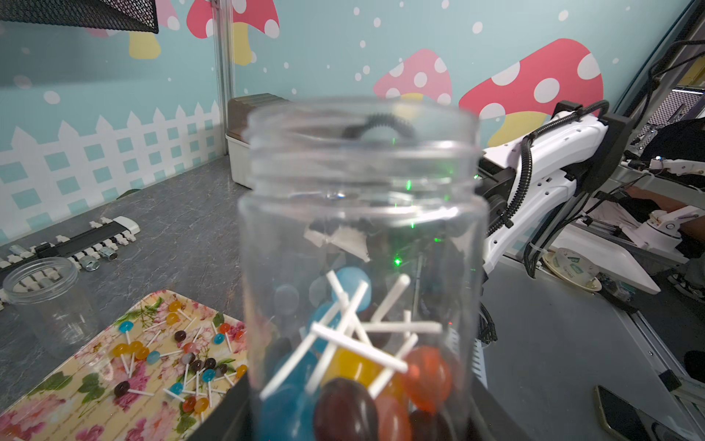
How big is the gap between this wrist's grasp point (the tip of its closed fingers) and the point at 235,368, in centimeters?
33.1

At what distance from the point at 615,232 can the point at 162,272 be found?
1.52m

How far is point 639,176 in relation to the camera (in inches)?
21.05

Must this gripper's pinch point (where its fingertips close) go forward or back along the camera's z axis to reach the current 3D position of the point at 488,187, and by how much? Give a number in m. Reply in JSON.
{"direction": "forward", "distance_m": 0.190}

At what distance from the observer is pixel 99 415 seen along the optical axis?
0.27 meters

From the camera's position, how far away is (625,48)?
489 millimetres

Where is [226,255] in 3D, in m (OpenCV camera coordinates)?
(-0.263, 0.079, 0.498)

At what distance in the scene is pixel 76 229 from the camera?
18.33 inches

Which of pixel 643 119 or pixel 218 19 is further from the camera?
pixel 218 19

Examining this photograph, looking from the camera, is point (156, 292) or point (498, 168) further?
point (156, 292)

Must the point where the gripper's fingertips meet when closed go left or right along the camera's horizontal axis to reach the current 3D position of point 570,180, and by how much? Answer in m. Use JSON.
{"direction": "right", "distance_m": 0.327}

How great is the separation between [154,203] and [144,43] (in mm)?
337

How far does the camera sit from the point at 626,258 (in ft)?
2.75

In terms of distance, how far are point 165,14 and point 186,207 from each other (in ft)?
1.39

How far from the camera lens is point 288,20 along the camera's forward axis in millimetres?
661

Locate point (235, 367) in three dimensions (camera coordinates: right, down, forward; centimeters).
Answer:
(-16.7, 19.9, 34.0)

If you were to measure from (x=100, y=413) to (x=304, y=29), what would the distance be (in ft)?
2.57

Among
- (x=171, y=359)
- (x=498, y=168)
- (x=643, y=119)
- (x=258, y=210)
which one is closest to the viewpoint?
(x=258, y=210)

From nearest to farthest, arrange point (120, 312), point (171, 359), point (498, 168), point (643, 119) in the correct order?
point (498, 168)
point (171, 359)
point (120, 312)
point (643, 119)

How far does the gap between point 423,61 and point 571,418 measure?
0.71 metres

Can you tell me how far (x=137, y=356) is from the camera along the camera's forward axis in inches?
12.67

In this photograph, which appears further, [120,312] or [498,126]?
[498,126]

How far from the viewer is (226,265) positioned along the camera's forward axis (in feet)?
1.57

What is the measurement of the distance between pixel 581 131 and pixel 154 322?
0.66 m

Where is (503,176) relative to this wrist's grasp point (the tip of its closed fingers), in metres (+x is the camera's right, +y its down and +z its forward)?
(0.175, -0.092, 0.197)

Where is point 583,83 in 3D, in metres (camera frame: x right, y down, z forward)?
(0.491, -0.264, 0.531)

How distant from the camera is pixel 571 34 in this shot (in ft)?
1.66
